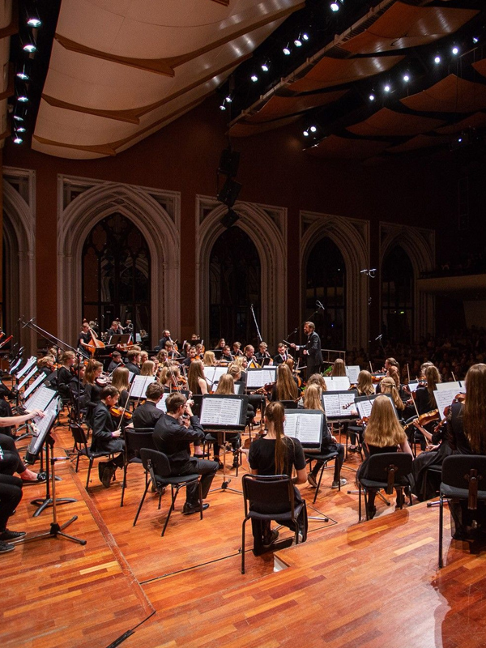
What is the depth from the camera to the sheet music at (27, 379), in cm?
740.6
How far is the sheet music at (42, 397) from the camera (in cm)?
514.1
